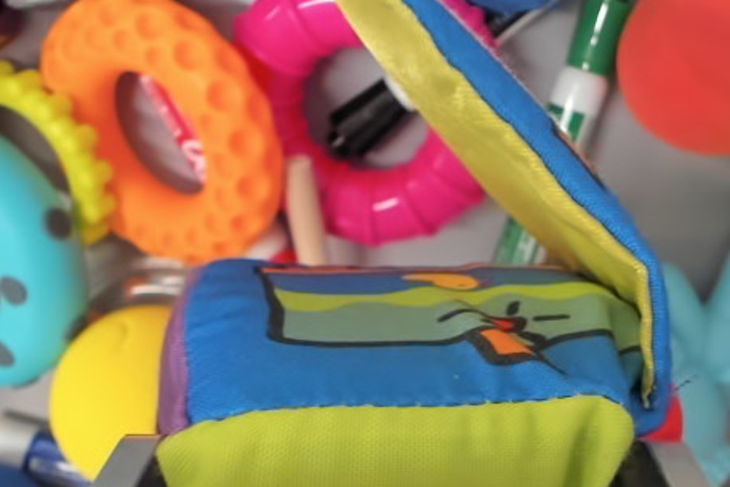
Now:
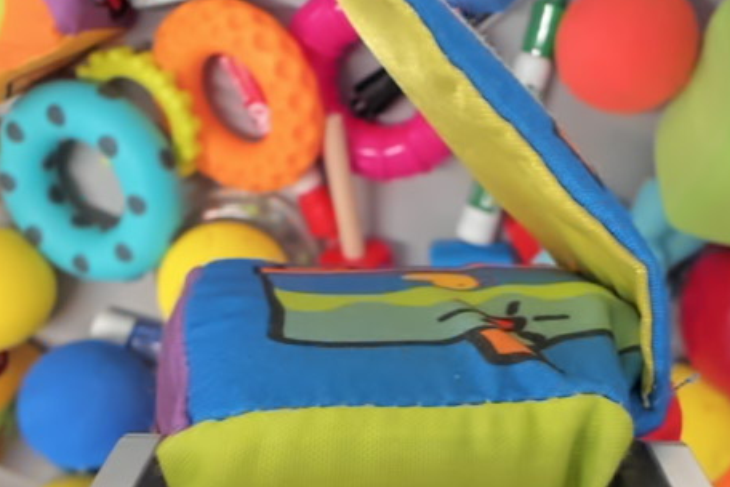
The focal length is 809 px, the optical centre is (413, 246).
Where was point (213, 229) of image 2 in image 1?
[128, 319]
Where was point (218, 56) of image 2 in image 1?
[134, 75]
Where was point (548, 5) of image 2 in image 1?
[605, 0]
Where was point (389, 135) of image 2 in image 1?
[380, 183]
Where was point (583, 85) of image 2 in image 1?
[660, 116]
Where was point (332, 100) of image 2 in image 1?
[297, 136]
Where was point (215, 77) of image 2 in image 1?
[136, 102]
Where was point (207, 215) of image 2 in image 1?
[131, 292]
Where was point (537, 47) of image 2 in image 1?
[588, 59]
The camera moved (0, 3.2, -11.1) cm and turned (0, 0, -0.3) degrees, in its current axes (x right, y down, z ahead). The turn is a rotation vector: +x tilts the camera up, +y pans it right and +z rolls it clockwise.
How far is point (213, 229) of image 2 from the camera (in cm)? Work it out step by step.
Same point in image 1: (128, 319)
Lens distortion: small
Corrected for the turn = (128, 319) rotated by (0, 0, 0.3) degrees = (128, 318)
Disparity in y = 318 − 229 = 89 px
Pixels from centre = 318 − 246 = 72 px
Depth = (focal length × move down − pixels from centre × move ahead) / disparity = (809 × 3.2 − 72 × (-11.1)) / 89 = (2588.8 − (-799.2)) / 89 = 3388 / 89 = 38.1 cm
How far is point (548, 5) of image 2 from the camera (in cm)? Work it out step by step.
Same point in image 1: (605, 0)
Lens distortion: small
Corrected for the turn = (605, 0) rotated by (0, 0, 0.3) degrees = (606, 1)
Disparity in x = 606 − 548 = 58 px
Pixels from centre = 606 − 413 = 193 px
Depth = (focal length × move right − pixels from centre × move ahead) / disparity = (809 × 0 − 193 × (-11.1)) / 58 = (0 − (-2142.3)) / 58 = 2142.3 / 58 = 36.9 cm
